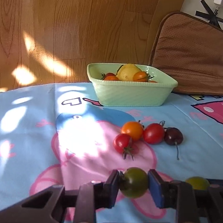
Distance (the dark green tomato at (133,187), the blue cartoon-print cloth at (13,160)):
0.15 m
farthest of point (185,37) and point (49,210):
point (185,37)
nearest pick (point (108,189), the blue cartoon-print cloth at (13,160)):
point (108,189)
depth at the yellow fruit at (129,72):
0.38 m
